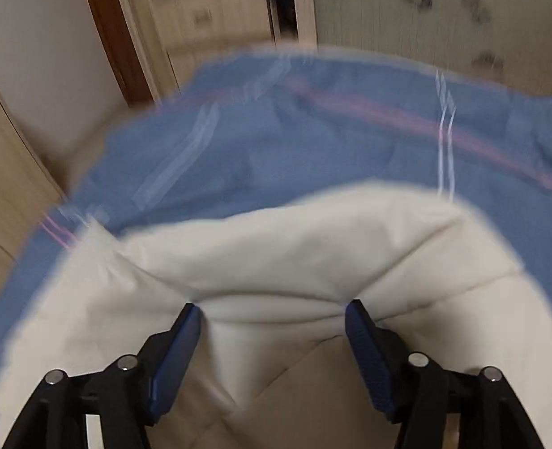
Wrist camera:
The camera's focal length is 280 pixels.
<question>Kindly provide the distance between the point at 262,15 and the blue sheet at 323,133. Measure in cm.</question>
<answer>69.2 cm</answer>
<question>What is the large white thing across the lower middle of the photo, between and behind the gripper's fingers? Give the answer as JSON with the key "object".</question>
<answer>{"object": "white cloth"}</answer>
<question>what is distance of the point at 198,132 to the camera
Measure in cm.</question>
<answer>37.7 cm</answer>
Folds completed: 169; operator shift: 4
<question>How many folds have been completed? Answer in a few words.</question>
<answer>169 folds</answer>
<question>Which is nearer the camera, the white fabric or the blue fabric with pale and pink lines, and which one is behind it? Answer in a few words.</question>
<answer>White in front, blue behind</answer>
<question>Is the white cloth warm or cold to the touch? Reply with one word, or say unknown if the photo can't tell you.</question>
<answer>Unknown</answer>
